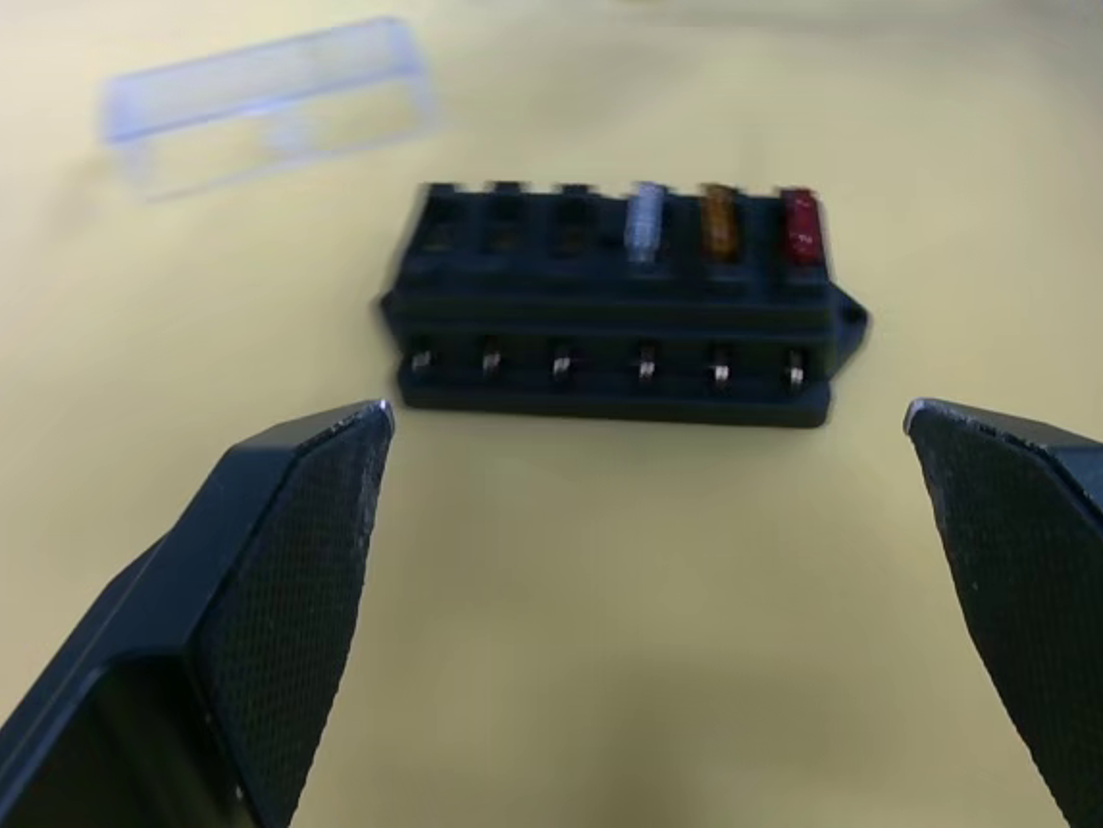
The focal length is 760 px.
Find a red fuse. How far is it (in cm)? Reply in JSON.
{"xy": [801, 232], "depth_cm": 15.5}
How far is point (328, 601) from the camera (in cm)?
7.8
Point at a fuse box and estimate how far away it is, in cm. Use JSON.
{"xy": [657, 303], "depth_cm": 15.2}
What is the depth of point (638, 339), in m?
0.156
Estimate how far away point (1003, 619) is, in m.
0.080
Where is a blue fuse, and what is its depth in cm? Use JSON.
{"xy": [643, 222], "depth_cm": 16.0}
